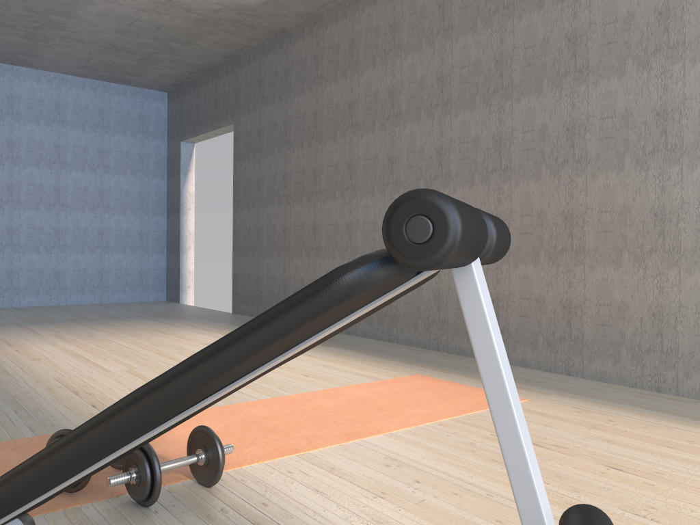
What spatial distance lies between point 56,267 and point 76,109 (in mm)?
1933

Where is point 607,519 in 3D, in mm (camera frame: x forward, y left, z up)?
(909, -386, -386)

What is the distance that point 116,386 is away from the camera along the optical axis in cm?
301

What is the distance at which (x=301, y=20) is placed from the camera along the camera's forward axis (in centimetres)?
546

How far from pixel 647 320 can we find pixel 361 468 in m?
1.90

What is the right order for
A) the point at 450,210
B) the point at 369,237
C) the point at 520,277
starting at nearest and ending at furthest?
the point at 450,210 < the point at 520,277 < the point at 369,237

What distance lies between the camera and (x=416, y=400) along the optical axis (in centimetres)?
279

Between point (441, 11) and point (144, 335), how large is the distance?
3278 mm

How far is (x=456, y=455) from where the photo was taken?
6.72 ft

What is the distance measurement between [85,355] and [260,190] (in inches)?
107

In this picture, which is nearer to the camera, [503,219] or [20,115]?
[503,219]

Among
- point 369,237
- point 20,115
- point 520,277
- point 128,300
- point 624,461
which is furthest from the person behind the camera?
point 128,300

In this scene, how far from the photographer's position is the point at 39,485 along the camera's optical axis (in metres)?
0.87

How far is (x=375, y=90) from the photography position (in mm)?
4716

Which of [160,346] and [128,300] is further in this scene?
[128,300]

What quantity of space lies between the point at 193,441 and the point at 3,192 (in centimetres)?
631

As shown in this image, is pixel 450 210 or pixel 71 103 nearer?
pixel 450 210

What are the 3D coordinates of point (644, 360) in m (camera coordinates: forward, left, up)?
(3.08, -1.49, -0.50)

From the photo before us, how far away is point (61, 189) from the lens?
7265mm

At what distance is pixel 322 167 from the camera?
5.27 m

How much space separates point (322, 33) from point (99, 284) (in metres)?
4.32

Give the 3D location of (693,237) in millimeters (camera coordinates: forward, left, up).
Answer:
(2890, -1638, 119)

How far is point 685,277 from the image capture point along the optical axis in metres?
2.92
